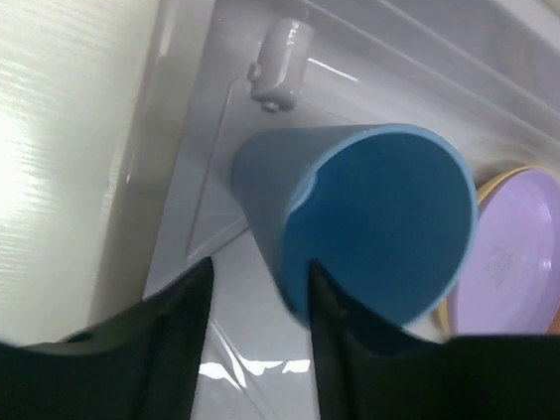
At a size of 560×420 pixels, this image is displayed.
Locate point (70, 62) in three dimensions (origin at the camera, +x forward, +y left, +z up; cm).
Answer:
(19.9, 10.7, 7.6)

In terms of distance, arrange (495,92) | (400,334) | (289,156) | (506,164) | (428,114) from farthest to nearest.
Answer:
(506,164) > (428,114) > (495,92) > (289,156) > (400,334)

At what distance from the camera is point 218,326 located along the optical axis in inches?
10.47

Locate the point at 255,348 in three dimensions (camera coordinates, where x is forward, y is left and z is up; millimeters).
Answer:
(284, 18, -102)

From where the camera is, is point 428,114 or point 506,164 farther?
point 506,164

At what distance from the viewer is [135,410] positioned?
0.225 feet

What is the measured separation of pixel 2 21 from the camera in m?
0.18

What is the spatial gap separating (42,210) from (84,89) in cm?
6.8

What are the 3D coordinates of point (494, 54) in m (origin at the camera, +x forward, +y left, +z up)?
(0.229, -0.125, 0.091)

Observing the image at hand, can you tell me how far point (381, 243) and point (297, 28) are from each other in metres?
0.14

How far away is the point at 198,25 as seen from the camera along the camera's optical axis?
119 mm

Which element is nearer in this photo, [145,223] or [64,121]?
[145,223]

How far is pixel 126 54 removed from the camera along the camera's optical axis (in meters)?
0.21

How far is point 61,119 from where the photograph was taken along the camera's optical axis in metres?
0.20

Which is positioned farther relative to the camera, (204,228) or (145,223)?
(204,228)

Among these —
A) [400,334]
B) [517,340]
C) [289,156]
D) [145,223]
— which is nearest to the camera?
[517,340]

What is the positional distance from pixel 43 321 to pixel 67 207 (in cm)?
6.7

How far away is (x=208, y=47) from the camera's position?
0.726 ft

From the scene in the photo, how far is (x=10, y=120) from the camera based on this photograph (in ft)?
0.63

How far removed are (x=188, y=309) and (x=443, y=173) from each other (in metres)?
0.12

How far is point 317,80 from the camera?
0.878 feet

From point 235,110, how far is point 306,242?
0.09 meters

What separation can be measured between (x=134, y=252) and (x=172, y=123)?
4.2 cm
